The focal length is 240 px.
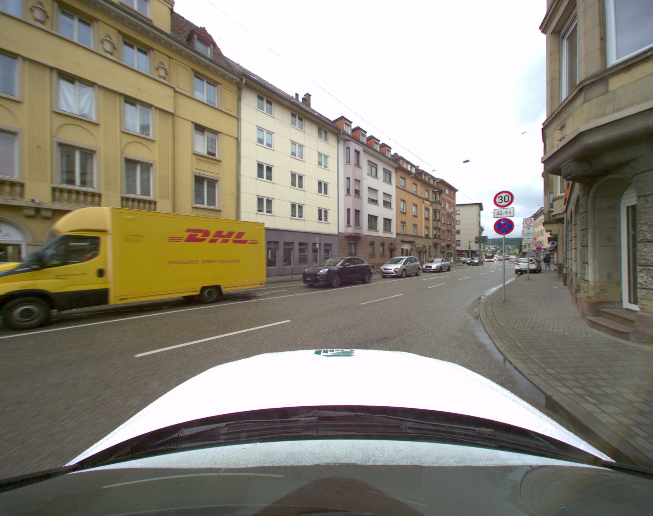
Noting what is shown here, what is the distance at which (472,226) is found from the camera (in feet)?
248

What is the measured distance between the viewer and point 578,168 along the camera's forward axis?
4.87m

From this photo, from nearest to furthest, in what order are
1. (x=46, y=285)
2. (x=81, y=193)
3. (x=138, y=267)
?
(x=46, y=285)
(x=138, y=267)
(x=81, y=193)

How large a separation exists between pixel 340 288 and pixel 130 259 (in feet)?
27.9

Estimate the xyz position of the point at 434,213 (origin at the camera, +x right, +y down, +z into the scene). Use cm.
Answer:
(1899, -778, 4481)

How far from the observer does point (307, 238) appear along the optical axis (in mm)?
21959

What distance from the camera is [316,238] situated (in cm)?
2033

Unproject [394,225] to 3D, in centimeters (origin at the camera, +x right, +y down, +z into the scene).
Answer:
(875, -425, 3387)

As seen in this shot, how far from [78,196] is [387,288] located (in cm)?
1533

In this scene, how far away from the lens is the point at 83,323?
5866 millimetres

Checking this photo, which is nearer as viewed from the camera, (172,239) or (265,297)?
(172,239)

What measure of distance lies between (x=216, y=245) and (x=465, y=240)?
269 feet

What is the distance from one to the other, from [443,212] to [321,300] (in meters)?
47.0

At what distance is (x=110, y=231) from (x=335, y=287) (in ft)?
29.0

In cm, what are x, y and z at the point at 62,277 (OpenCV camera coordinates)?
(-616, 48, 561)

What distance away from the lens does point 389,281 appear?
15424 millimetres

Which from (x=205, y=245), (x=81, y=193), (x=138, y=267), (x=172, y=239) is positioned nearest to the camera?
(x=138, y=267)

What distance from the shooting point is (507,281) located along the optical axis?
16.0 m

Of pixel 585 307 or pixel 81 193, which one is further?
pixel 81 193

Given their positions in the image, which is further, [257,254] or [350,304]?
[257,254]

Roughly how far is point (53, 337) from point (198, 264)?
338cm

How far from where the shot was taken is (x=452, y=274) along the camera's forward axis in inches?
857

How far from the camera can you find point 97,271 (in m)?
6.03
